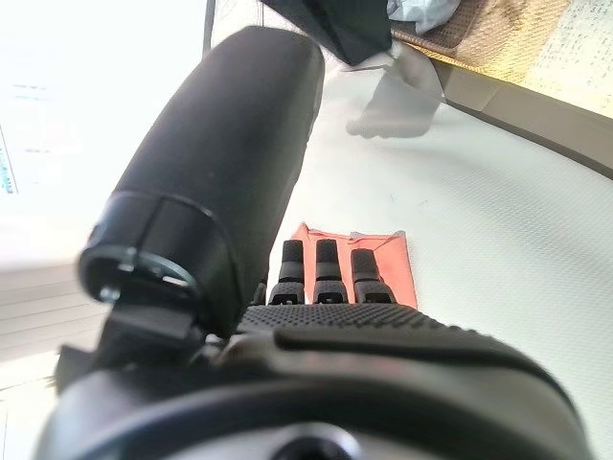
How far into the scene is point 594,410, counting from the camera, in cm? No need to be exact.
about 25cm
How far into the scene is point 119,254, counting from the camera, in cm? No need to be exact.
about 4cm
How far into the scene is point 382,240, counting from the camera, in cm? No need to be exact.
about 42cm
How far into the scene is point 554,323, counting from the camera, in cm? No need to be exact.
about 29cm
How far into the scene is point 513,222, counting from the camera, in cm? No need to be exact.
about 35cm
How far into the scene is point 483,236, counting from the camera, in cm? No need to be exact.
about 36cm
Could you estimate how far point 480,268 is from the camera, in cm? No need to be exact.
about 34cm
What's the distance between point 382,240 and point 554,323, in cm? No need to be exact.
about 20cm
